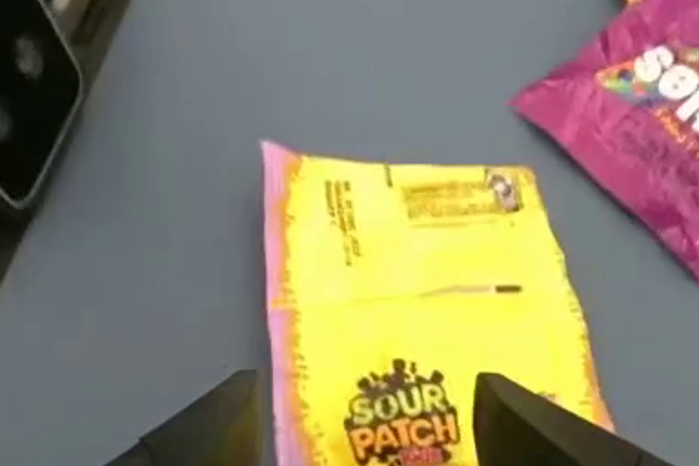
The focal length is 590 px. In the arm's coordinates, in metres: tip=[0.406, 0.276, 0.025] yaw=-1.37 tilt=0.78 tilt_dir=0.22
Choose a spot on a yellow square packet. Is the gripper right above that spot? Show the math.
Yellow square packet: at (415, 332)
Where the gripper would land: (371, 407)
Error right in the image ≈ 0.009 m
Error up in the image ≈ 0.016 m
Image right, in the arm's axes = (cos(yaw), sin(yaw)) = (cos(-1.37), sin(-1.37)) = (0.199, -0.980)
Image up, in the arm's axes = (-sin(yaw), cos(yaw)) = (0.980, 0.199)
Move = error right * image right + error up * image up = 0.009 * (0.199, -0.980) + 0.016 * (0.980, 0.199) = (0.017, -0.006) m
Target = tip + move = (0.406, 0.276) + (0.017, -0.006) = (0.423, 0.270) m
Distance to move = sqrt(0.017^2 + (-0.006)^2) = 0.018 m
Lined up (within 0.02 m)? 0.018 < 0.02, so yes
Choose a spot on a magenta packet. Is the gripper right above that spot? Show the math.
Magenta packet: at (696, 95)
Where the gripper would land: (371, 407)
Error right in the image ≈ 0.091 m
Error up in the image ≈ 0.085 m
Image right, in the arm's axes = (cos(yaw), sin(yaw)) = (cos(-1.37), sin(-1.37)) = (0.199, -0.980)
Image up, in the arm's axes = (-sin(yaw), cos(yaw)) = (0.980, 0.199)
Move = error right * image right + error up * image up = 0.091 * (0.199, -0.980) + 0.085 * (0.980, 0.199) = (0.101, -0.072) m
Target = tip + move = (0.406, 0.276) + (0.101, -0.072) = (0.507, 0.204) m
Distance to move = sqrt(0.101^2 + (-0.072)^2) = 0.124 m
Lined up (within 0.02 m)? 0.124 >= 0.02, so no
